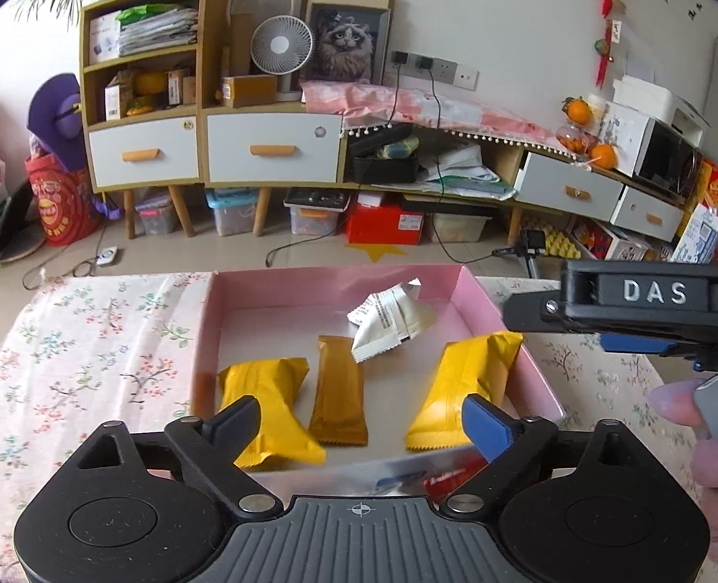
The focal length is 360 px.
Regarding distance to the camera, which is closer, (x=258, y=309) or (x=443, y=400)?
(x=443, y=400)

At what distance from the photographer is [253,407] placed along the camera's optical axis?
12.5 cm

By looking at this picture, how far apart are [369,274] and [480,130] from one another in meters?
0.81

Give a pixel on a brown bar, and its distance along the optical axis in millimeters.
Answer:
(339,390), 256 millimeters

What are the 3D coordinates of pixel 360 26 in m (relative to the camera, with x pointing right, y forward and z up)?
(0.002, 0.900, 0.846)

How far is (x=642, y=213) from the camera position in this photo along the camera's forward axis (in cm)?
106.2

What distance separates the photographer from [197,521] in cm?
4.9

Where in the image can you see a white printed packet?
(391, 321)

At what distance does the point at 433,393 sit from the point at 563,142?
1273 mm

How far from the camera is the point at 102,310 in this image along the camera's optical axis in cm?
31.1

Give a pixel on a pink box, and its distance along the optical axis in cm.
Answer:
(453, 283), 37.0 cm

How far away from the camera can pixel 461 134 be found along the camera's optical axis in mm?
921

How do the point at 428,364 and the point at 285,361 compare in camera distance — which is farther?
the point at 428,364

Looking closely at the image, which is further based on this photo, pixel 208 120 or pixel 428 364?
pixel 208 120

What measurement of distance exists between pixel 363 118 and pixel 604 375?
81.9cm

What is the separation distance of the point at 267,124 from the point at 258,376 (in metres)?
0.82

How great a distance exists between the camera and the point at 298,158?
0.92m

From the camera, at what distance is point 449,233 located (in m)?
1.14

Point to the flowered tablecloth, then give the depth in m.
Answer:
[86, 352], 0.266 m

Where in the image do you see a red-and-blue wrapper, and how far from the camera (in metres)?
[451, 480], 0.184 metres

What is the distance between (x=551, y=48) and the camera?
963mm

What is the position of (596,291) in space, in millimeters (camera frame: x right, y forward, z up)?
(71, 89, 1)
